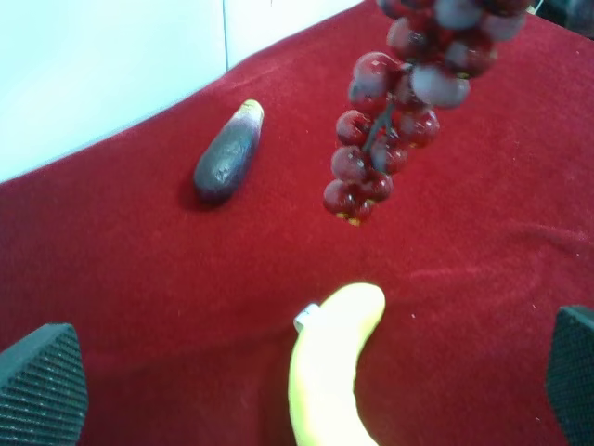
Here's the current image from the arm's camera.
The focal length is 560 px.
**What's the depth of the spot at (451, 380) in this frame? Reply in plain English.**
426 mm from the camera.

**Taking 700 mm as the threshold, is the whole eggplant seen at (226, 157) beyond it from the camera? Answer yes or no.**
No

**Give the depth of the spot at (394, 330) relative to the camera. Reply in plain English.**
Close to 453 mm.

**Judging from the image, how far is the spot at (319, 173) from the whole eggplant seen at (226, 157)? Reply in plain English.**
It's about 100 mm.

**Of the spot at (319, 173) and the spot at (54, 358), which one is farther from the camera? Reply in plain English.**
The farther one is the spot at (319, 173).

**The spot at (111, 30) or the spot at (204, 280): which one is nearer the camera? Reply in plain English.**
The spot at (204, 280) is the nearer one.

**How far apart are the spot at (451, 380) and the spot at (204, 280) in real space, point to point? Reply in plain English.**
It comes to 211 mm.

